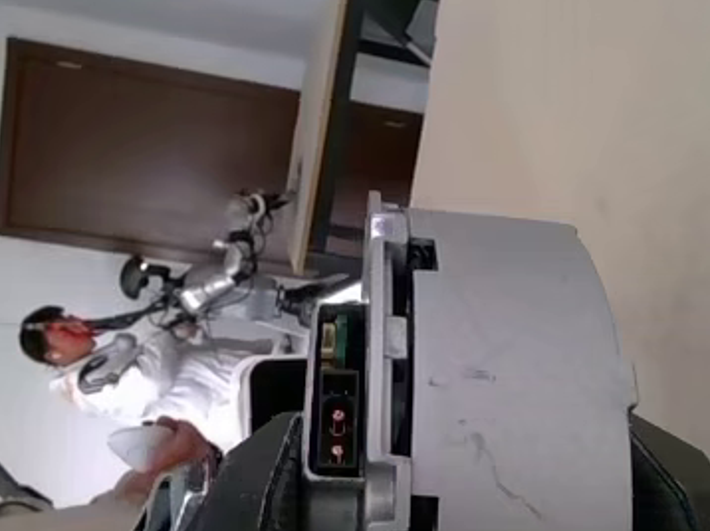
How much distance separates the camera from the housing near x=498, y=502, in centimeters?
7.7 centimeters

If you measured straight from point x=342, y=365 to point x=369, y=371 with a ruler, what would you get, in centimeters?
0.9 centimeters

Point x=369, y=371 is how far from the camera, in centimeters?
8.4 centimeters

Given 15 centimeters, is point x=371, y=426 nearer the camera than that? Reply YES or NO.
YES

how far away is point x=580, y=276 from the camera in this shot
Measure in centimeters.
9.4 centimeters

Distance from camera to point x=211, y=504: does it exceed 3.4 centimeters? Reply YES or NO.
YES

